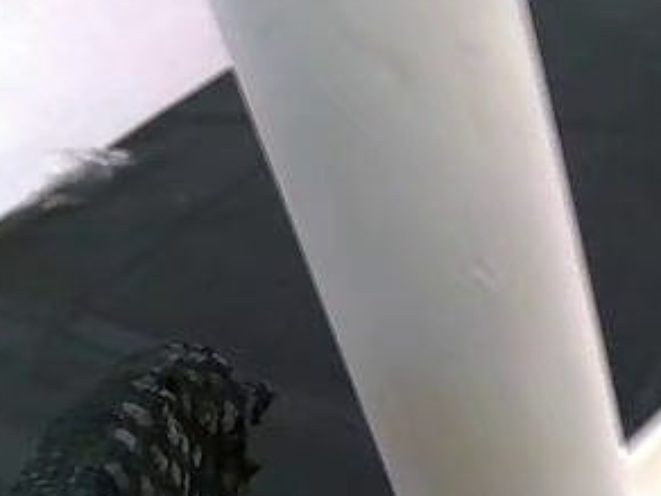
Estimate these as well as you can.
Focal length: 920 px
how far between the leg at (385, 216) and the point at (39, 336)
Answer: 33.3 cm.
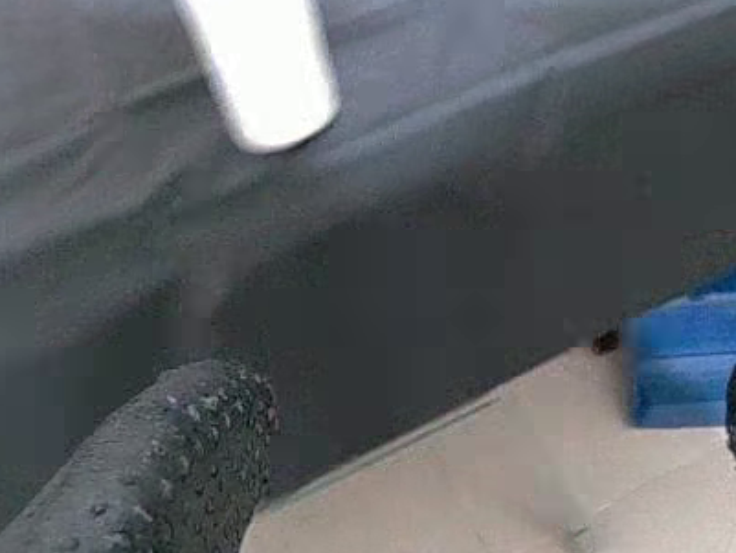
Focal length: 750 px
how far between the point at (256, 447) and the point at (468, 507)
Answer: 89.1 cm.
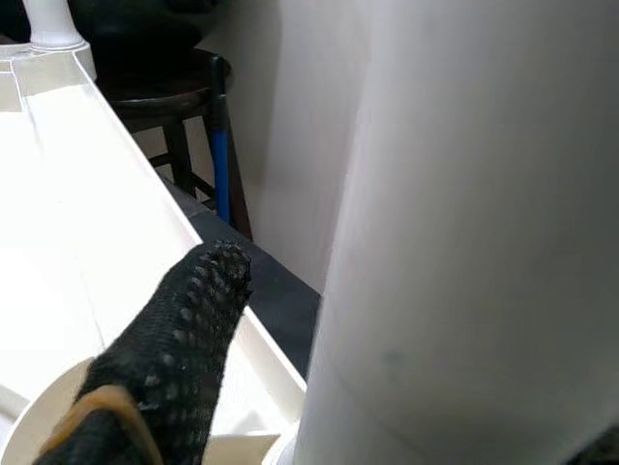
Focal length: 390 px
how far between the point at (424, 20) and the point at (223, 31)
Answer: 93.7 cm.
